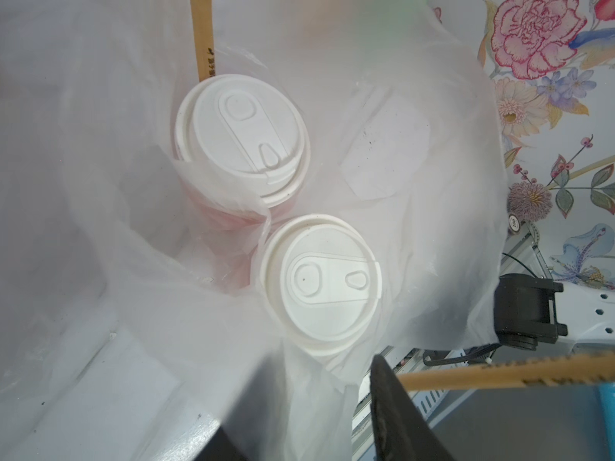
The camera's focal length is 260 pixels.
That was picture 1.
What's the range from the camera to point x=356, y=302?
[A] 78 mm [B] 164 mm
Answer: [B]
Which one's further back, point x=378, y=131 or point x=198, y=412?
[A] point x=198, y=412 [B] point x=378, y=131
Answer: [B]
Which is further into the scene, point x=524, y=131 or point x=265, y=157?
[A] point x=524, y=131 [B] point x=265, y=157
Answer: [A]
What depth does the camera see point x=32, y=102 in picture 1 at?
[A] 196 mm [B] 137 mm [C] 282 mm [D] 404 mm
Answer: [C]
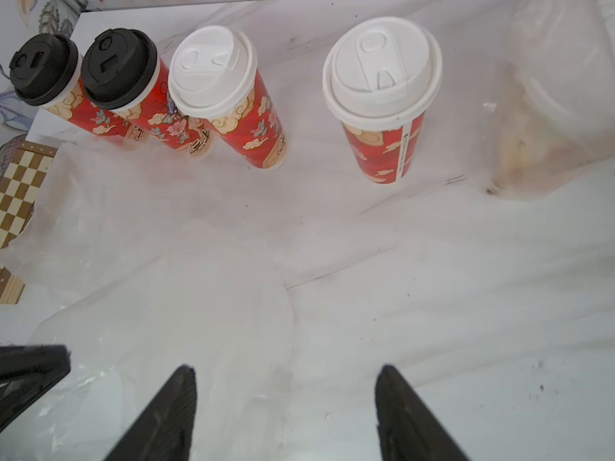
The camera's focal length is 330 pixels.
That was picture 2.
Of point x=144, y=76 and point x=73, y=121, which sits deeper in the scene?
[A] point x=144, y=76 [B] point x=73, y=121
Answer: [B]
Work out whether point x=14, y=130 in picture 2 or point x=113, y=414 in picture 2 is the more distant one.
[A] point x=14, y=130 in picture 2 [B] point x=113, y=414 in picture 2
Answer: [A]
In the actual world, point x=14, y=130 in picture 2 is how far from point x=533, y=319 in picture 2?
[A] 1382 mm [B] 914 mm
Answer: [B]
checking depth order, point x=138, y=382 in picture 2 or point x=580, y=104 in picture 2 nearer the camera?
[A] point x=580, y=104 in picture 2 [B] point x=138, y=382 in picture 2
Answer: [A]
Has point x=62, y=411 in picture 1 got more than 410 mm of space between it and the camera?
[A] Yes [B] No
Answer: [B]
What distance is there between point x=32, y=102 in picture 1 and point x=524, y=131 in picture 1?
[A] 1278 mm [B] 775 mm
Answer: [B]
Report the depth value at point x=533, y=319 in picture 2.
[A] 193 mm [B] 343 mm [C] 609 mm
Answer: [B]
